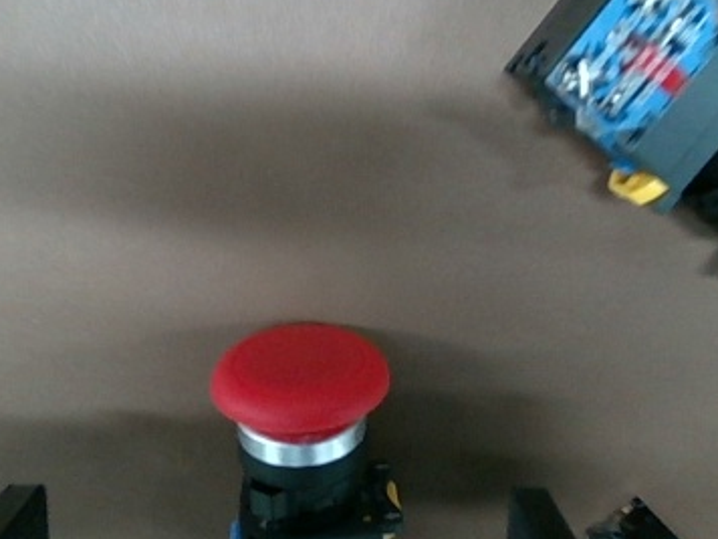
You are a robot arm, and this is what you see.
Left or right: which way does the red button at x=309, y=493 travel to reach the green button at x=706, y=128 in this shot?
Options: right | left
right
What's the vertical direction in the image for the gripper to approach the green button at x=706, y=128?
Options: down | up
up
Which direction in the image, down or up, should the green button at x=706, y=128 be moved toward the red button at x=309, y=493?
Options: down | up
down
